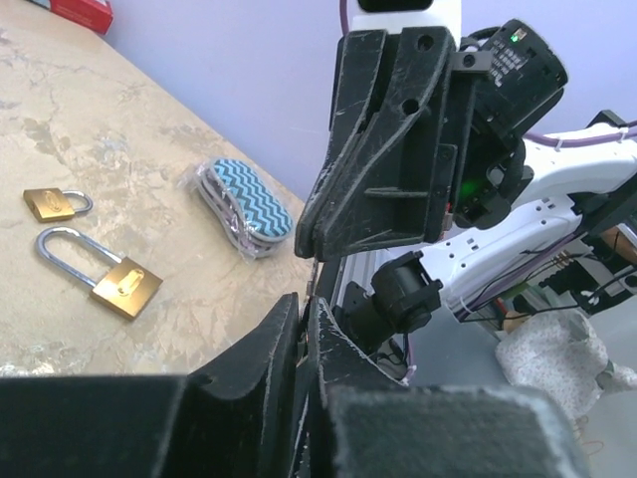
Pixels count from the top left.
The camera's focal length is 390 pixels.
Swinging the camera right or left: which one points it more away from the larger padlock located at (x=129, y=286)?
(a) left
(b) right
(b)
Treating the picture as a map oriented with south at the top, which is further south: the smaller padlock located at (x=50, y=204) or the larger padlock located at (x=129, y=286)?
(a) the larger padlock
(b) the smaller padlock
(b)
